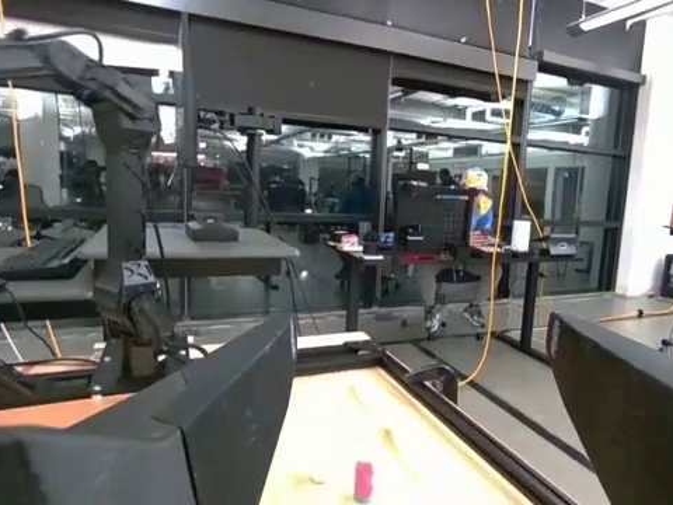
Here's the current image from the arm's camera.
Question: Point x=352, y=62 or point x=133, y=317: which one is nearer the camera?
Answer: Point x=133, y=317

Question: Can you measure point x=352, y=62 to point x=494, y=246? Use m.
Answer: Approx. 1.71 meters

Question: which one is more distant point x=511, y=101 or point x=274, y=41
Answer: Point x=511, y=101

